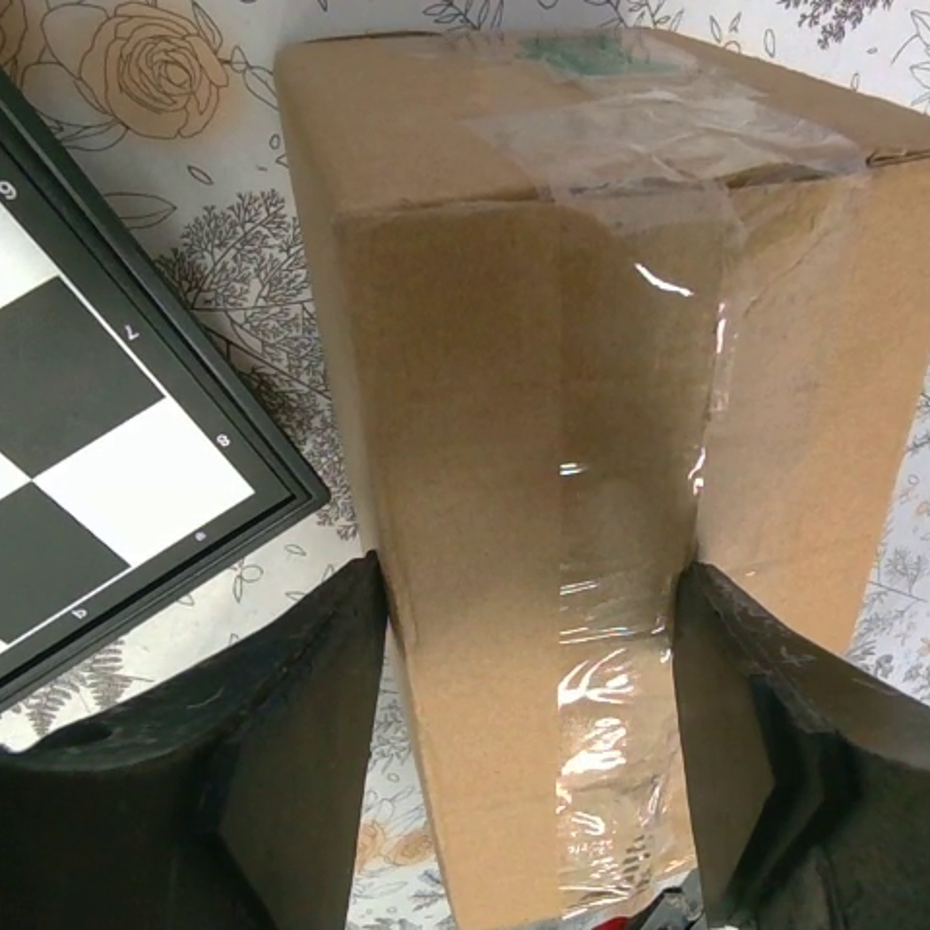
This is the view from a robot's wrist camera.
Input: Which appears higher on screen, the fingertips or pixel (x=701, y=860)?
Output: The fingertips
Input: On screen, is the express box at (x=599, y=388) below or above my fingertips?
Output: Above
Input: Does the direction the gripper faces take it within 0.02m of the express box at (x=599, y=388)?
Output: No
